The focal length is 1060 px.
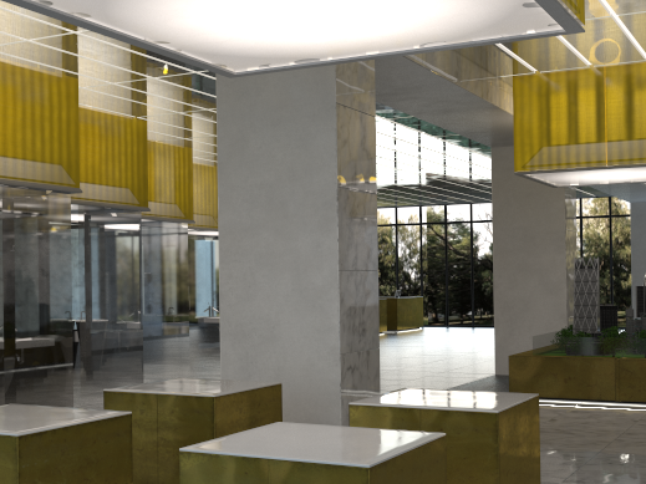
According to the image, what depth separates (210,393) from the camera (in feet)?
33.5

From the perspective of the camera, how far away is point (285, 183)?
43.4ft

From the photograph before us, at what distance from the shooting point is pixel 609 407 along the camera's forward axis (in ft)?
64.3

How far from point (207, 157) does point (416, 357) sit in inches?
331

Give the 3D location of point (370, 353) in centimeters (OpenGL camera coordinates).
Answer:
(56, -143, -1384)

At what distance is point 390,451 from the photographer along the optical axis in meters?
6.85

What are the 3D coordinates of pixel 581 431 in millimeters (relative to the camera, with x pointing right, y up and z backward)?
(3685, -2783, -16491)

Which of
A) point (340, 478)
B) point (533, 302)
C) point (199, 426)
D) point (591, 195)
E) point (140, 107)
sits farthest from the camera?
point (591, 195)

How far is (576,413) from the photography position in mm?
18626

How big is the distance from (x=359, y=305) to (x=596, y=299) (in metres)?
9.91

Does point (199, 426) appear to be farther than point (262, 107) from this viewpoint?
No

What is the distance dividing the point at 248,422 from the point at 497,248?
53.7 feet

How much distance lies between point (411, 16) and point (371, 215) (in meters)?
6.11

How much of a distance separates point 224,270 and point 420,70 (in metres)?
4.90

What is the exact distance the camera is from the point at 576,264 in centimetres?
2247

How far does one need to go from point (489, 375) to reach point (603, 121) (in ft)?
27.1

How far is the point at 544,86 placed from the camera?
2005cm

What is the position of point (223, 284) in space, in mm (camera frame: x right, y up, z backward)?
(-1275, -538, -13523)

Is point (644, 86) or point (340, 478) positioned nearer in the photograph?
point (340, 478)

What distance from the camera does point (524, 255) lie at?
26042mm

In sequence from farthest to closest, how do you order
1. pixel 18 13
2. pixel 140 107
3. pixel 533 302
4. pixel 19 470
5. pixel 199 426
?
1. pixel 533 302
2. pixel 140 107
3. pixel 18 13
4. pixel 199 426
5. pixel 19 470

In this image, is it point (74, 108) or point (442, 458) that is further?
point (74, 108)

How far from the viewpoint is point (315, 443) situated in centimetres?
711
